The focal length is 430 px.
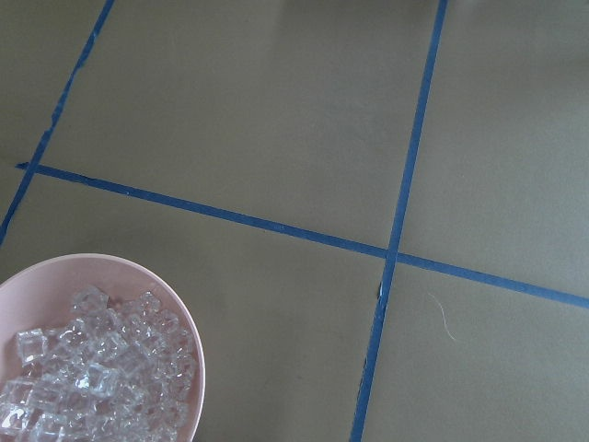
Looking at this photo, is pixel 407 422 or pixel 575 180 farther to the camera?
pixel 575 180

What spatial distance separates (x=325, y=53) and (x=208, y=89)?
5.71 inches

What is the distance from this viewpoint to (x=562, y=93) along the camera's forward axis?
49.2 centimetres

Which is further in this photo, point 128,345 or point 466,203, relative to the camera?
point 466,203

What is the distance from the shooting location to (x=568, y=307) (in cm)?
42.5

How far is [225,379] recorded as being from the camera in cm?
40.7

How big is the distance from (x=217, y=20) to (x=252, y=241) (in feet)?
0.924

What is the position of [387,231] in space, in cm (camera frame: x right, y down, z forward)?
(9.7, 1.3, 44.7)

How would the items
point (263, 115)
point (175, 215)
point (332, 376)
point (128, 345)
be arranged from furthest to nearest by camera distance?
point (263, 115) > point (175, 215) > point (332, 376) > point (128, 345)

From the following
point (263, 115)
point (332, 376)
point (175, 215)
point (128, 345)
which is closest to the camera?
point (128, 345)

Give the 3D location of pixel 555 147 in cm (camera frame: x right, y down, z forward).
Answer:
(28.9, -8.0, 47.3)

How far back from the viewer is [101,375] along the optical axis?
0.366 m

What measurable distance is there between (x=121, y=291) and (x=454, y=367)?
0.322 metres

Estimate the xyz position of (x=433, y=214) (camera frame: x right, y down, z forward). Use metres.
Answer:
(0.147, -0.006, 0.452)

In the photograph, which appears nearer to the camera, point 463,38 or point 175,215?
point 175,215

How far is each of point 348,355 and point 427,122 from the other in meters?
0.270

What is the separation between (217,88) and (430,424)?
0.417m

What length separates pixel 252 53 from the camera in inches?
19.98

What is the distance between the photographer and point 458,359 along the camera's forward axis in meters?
0.412

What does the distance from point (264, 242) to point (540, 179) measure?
30.8cm

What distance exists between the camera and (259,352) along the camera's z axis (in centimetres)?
41.4

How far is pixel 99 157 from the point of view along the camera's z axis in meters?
0.471

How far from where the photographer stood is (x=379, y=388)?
405mm
